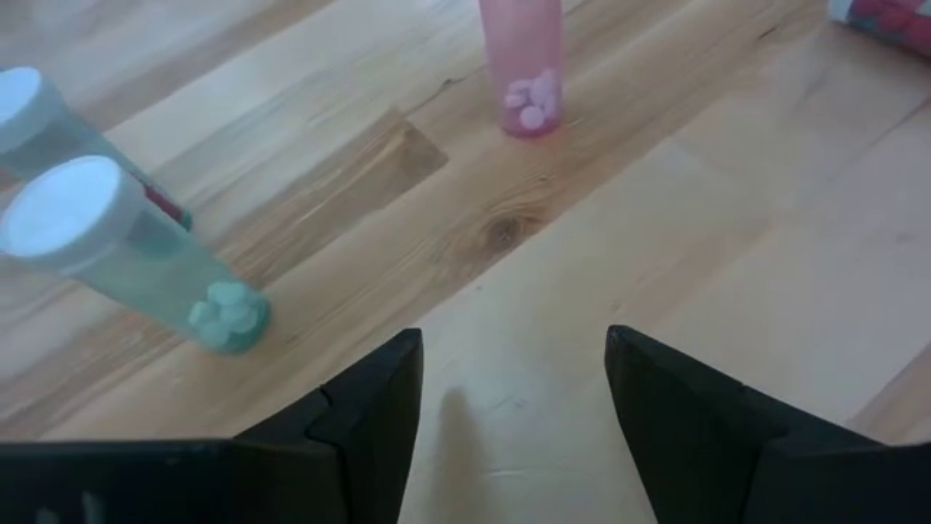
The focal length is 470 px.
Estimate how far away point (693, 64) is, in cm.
17.2
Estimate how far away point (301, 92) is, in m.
0.20
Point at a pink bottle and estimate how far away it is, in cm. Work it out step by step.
Position in the image: (522, 66)
Edges: (489, 69), (562, 69)
Size in pixels = 562 − 489 = 73 px
Actual size ≈ 2.3 cm
Depth = focal length × actual size / size in pixels = 470 × 2.3 / 73 = 14.8 cm
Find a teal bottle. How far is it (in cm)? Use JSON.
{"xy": [138, 255], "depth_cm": 10.4}
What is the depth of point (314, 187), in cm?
17.3
